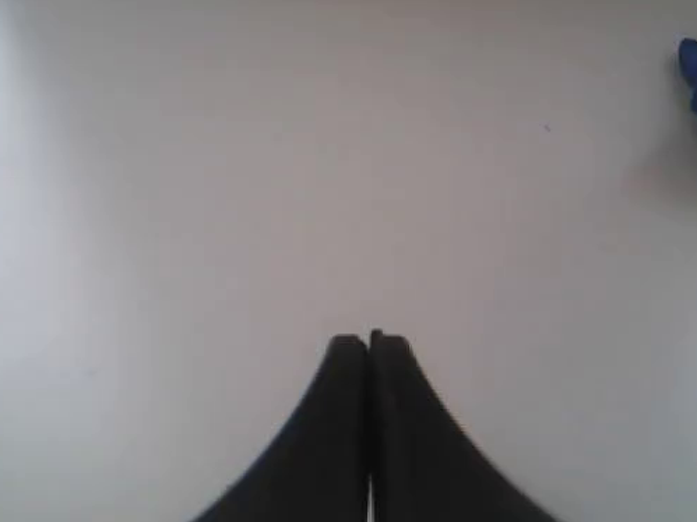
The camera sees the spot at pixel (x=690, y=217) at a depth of 13.4 inches.
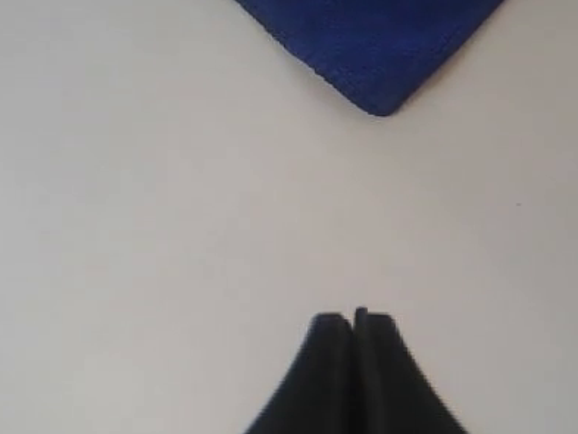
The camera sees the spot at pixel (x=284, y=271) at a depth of 11.7 inches.
